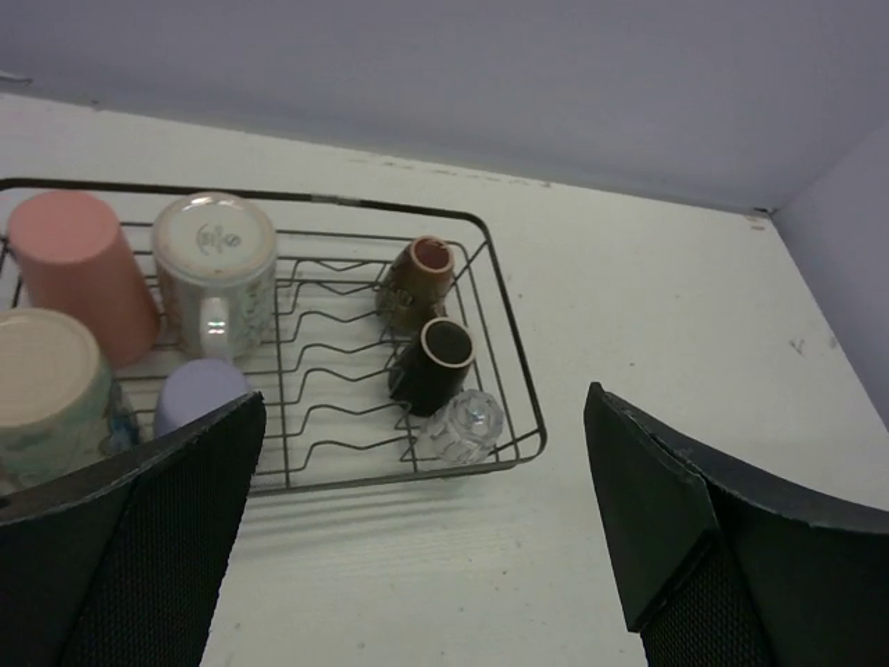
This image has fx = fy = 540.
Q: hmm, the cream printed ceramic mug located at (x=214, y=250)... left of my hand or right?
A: left
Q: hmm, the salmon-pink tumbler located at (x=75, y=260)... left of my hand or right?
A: left
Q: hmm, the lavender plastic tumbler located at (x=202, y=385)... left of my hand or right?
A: left
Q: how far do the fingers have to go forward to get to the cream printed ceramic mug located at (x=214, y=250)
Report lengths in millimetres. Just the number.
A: 221
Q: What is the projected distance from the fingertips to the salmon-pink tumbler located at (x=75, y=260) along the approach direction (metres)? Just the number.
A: 0.182
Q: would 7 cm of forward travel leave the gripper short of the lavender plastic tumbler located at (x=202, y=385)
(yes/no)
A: Yes.
